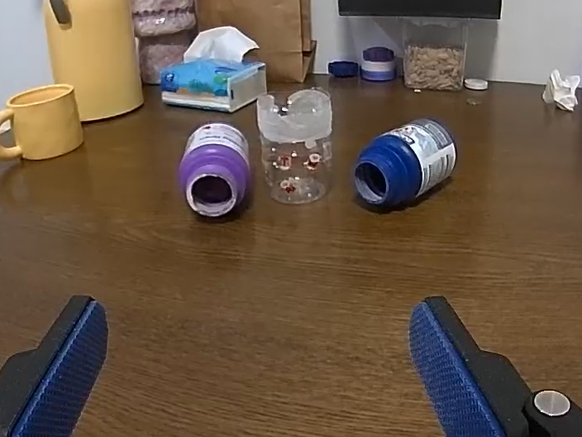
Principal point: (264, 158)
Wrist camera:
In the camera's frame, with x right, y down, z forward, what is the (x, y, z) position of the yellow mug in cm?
(-26.5, -4.3, 60.2)
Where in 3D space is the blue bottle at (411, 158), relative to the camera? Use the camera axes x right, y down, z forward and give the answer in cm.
(12.7, -0.4, 41.3)
